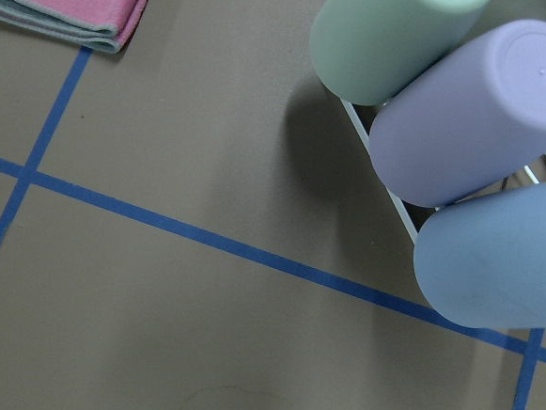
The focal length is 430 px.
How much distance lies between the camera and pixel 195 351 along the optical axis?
1.028ft

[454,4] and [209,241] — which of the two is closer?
[454,4]

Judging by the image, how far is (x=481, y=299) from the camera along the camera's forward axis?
0.705ft

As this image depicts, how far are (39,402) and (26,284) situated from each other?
84mm

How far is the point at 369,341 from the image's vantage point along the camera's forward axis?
1.035ft

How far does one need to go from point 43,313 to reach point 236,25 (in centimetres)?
26.6

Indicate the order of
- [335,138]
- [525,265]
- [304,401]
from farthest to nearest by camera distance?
[335,138] → [304,401] → [525,265]

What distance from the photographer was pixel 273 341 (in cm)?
31.5

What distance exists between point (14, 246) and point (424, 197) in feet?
0.959

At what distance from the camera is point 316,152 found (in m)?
0.338

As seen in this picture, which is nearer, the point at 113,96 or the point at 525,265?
the point at 525,265

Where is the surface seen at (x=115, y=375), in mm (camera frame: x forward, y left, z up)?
(310, 112, -121)

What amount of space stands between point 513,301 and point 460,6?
0.445 feet

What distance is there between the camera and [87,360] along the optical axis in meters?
0.312

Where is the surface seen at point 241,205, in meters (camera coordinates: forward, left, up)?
(0.331, 0.024, 0.000)

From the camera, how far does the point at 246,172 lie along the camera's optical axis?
33.5 centimetres

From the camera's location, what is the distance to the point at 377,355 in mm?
314

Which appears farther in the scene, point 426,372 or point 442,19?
point 426,372

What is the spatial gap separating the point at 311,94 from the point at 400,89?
0.104 m

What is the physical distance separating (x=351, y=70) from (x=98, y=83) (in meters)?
0.207

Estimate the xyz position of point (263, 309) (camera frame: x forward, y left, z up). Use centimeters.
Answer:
(31.9, 0.7, -7.7)

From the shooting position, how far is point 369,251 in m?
0.326

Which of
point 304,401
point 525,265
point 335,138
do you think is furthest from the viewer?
point 335,138
